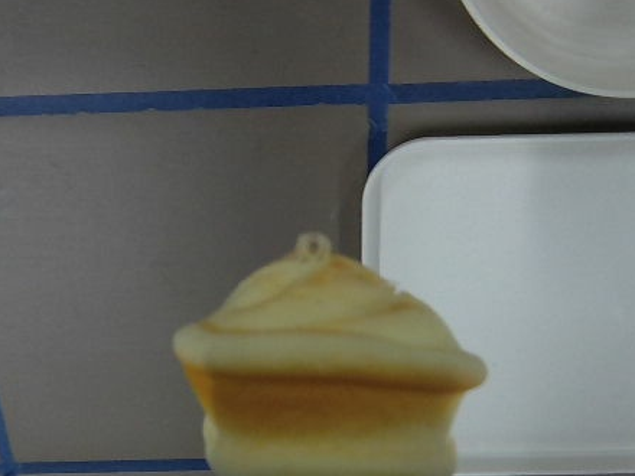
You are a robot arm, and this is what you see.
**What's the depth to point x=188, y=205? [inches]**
Its depth is about 14.0 inches.

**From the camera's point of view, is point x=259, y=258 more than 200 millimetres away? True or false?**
true

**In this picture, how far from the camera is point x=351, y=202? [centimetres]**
Maybe 35.8 centimetres.

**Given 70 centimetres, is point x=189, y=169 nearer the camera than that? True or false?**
true

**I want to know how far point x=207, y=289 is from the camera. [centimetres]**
Depth: 37.7 centimetres.

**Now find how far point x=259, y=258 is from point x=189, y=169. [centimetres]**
Roughly 6.3 centimetres in a straight line.

